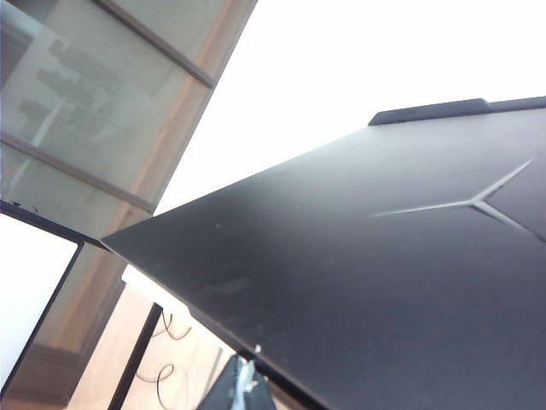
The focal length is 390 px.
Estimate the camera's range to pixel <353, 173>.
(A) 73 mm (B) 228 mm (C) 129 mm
(B)
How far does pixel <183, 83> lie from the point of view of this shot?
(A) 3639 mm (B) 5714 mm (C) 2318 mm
(C)
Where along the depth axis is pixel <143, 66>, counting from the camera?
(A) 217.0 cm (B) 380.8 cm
(A)
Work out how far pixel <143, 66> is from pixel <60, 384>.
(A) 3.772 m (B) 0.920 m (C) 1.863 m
(C)
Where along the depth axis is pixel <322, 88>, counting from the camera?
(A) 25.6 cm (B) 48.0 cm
(B)
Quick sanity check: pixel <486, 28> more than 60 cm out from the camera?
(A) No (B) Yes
(A)
